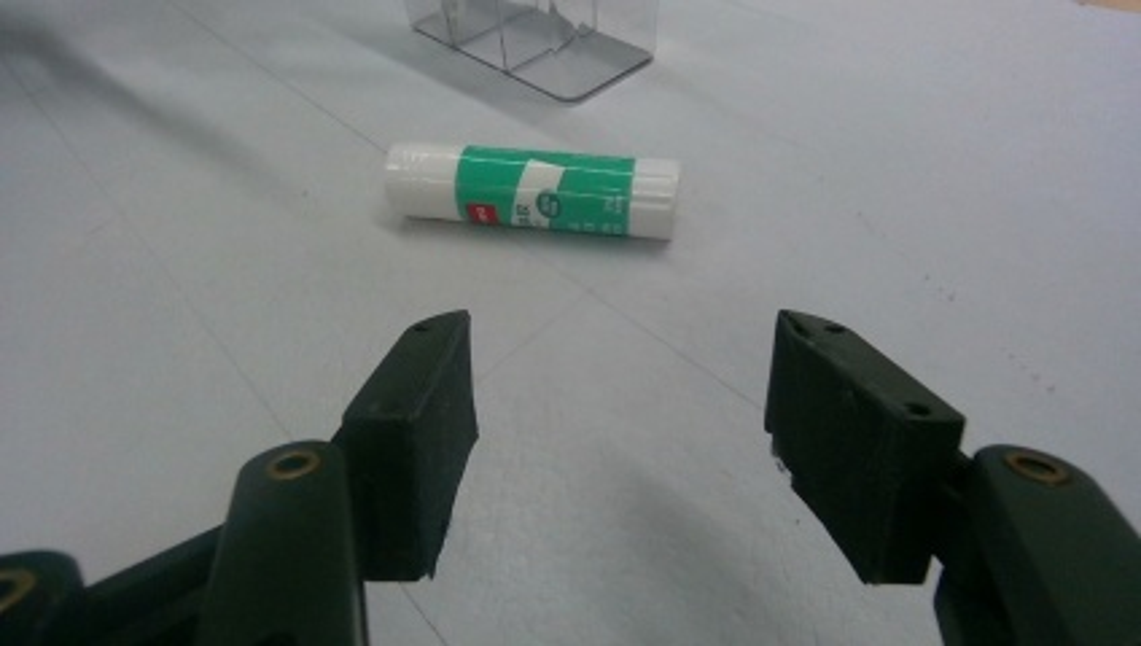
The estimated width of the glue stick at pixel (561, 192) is one inch.
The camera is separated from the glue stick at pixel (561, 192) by seven inches.
